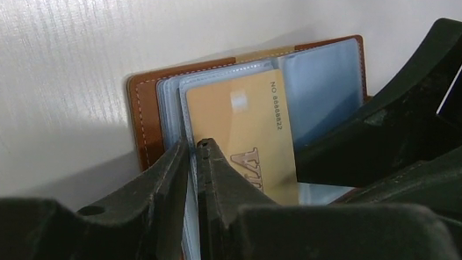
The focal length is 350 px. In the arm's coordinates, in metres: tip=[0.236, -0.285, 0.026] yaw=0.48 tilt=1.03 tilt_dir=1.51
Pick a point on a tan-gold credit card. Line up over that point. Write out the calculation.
Tan-gold credit card: pixel (241, 111)
Spot straight below the gripper: (188, 146)
Offset right in the image ≈ 0.028 m
Offset up in the image ≈ 0.013 m
Image right, in the arm's axes = (cos(yaw), sin(yaw)) = (cos(0.48), sin(0.48)) = (0.887, 0.462)
Image up, in the arm's axes = (-sin(yaw), cos(yaw)) = (-0.462, 0.887)
Move = offset right × image right + offset up × image up = 0.028 × (0.887, 0.462) + 0.013 × (-0.462, 0.887) = (0.019, 0.024) m
Target = tip + move = (0.236, -0.285) + (0.019, 0.024) = (0.255, -0.261) m
Length of the move = √(0.019² + 0.024²) = 0.031 m
Lined up before the move (within 0.02 m)? 0.031 ≥ 0.02, so no
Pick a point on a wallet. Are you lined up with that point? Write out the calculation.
Wallet: pixel (327, 68)
Spot straight below the gripper: (188, 146)
Offset right in the image ≈ 0.092 m
Offset up in the image ≈ 0.036 m
Image right, in the arm's axes = (cos(yaw), sin(yaw)) = (cos(0.48), sin(0.48)) = (0.887, 0.462)
Image up, in the arm's axes = (-sin(yaw), cos(yaw)) = (-0.462, 0.887)
Move = offset right × image right + offset up × image up = 0.092 × (0.887, 0.462) + 0.036 × (-0.462, 0.887) = (0.065, 0.074) m
Target = tip + move = (0.236, -0.285) + (0.065, 0.074) = (0.301, -0.211) m
Length of the move = √(0.065² + 0.074²) = 0.098 m
Lined up (within 0.02 m)? 0.098 ≥ 0.02, so no
